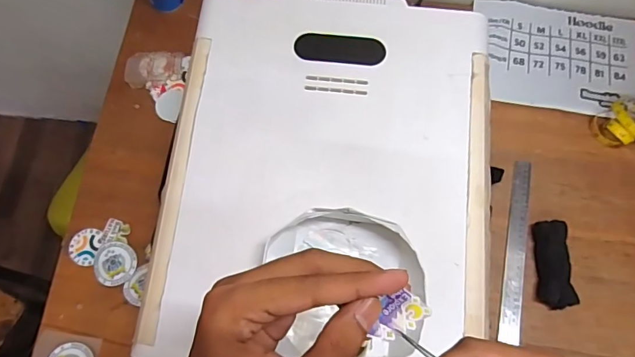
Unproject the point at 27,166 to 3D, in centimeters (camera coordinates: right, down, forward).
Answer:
(-104.3, -4.2, 160.2)

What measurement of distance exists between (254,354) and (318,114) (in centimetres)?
41.8

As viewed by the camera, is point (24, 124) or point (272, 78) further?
point (24, 124)

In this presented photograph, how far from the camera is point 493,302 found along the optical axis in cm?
69.3

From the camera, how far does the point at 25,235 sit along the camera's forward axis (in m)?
1.55

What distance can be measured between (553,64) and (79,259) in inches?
34.14

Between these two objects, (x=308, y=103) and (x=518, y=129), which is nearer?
(x=308, y=103)

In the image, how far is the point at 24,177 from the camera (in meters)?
1.60

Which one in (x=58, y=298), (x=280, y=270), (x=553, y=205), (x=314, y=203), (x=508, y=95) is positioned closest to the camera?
(x=280, y=270)

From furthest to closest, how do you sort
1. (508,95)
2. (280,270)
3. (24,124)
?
(24,124) > (508,95) > (280,270)

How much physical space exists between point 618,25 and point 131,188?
913 millimetres

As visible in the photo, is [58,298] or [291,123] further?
[58,298]

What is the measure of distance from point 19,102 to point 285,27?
5.165ft

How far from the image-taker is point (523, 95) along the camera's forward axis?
82.3cm

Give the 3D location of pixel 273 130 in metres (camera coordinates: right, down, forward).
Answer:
(-0.058, -0.062, 0.596)

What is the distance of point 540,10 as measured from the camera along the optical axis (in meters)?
0.87

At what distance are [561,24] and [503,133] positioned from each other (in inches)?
9.85

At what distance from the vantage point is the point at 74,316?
0.66 m

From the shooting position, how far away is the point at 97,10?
5.617ft

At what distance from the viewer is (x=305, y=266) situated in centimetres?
23.8

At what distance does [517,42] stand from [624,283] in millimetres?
444

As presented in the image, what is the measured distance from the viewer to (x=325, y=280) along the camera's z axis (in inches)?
8.79

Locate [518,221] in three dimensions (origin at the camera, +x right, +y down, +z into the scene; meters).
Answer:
(0.317, 0.069, 0.730)
